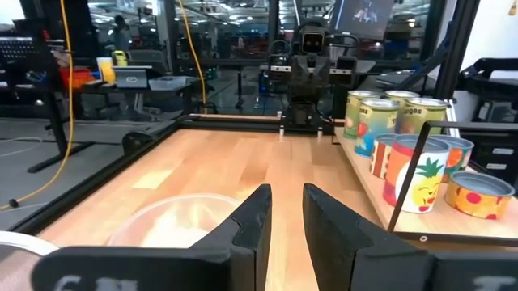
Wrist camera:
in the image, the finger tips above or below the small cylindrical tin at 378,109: below
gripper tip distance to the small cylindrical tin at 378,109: 15.8 inches
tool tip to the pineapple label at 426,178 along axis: 7.1 inches
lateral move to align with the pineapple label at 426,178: 7.3 inches right
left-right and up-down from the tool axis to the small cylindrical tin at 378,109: 7.5 inches right / 1.4 inches down
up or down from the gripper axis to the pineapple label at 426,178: down
